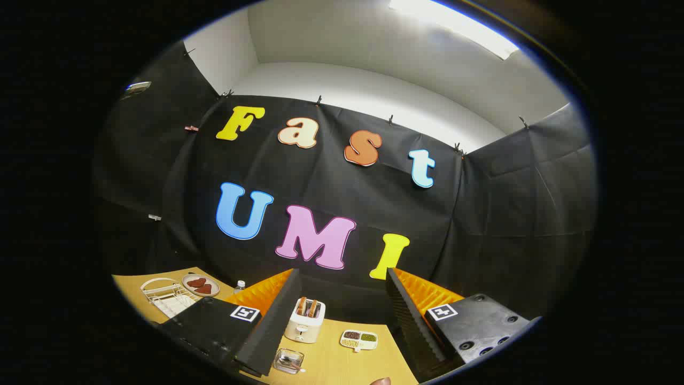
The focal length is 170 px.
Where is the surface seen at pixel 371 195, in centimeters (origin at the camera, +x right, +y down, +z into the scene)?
(12.2, -2.3, 86.7)

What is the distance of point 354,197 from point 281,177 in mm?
378

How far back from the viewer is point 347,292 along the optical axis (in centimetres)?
76.0

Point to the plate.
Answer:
(200, 284)

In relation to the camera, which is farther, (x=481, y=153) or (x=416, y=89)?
(x=416, y=89)

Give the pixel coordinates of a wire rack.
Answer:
(166, 297)

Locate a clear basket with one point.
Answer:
(289, 361)

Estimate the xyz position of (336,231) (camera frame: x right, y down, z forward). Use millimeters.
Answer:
(-46, 171, 810)

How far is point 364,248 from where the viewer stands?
812 millimetres

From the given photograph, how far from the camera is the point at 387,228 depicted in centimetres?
84.5

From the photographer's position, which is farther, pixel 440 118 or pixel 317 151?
pixel 440 118

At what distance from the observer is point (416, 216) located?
0.876 metres

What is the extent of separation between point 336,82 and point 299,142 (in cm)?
94.7

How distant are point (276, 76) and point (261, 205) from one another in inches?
59.90

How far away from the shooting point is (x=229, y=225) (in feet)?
2.443

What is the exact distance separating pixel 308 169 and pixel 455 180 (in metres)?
0.894

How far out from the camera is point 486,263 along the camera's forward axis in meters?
0.632

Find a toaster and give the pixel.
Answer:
[304,320]

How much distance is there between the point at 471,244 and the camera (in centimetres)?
76.3

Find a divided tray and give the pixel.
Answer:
(359, 340)

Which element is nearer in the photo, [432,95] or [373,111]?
[373,111]

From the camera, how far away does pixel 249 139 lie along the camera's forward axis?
84.3 centimetres
